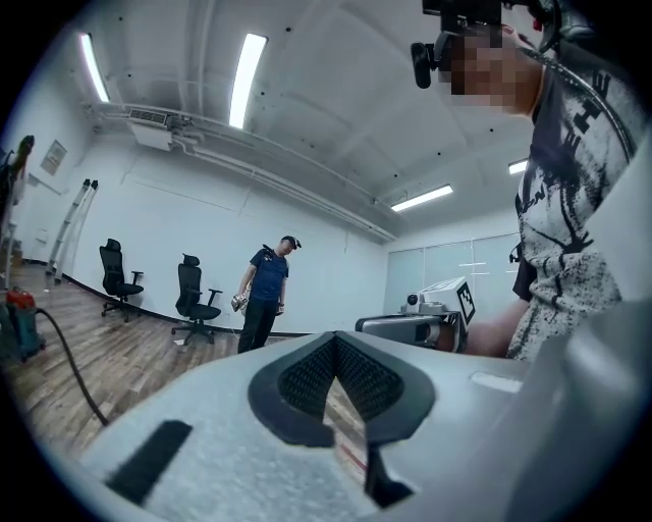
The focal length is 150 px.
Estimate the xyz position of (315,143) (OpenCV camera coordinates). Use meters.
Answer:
(-0.309, -2.294, 2.653)

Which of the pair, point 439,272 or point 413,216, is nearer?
point 439,272

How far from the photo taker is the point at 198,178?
2142 mm

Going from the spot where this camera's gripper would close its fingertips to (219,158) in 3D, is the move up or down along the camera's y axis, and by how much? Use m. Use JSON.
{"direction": "up", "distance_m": 1.687}

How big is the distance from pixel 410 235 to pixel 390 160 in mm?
1917

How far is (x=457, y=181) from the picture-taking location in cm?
249.5

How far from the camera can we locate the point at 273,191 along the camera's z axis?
2949mm

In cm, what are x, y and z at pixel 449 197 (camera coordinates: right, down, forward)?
(275.9, -142.0, 293.0)

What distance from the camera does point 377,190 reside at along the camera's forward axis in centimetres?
360.8

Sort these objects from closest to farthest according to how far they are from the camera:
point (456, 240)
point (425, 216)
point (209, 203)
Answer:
point (209, 203), point (456, 240), point (425, 216)

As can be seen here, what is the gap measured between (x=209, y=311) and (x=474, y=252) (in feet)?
15.16

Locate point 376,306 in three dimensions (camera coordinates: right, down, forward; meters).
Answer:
(1.245, 1.314, 4.030)

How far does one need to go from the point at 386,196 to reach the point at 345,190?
1.03m

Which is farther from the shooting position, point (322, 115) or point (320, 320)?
point (320, 320)

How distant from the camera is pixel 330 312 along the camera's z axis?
3.33 metres

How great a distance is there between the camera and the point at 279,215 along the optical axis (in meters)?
2.98

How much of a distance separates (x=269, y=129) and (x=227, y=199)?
151.1cm

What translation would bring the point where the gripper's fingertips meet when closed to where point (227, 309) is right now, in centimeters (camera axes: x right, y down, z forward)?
(-177.3, 82.2, 218.0)

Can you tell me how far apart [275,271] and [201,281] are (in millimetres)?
1559

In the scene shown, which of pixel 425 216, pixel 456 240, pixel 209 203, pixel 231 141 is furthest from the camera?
pixel 425 216

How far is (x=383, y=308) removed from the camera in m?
3.94

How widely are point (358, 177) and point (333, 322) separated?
343.0cm

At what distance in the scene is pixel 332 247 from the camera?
11.716 ft

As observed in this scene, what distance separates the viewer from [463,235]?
2.63 metres

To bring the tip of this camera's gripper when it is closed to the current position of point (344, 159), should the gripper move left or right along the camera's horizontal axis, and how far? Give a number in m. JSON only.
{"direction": "right", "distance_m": 0.287}

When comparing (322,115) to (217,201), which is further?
(217,201)

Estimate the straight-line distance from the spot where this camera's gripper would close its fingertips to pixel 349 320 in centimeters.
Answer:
378.0
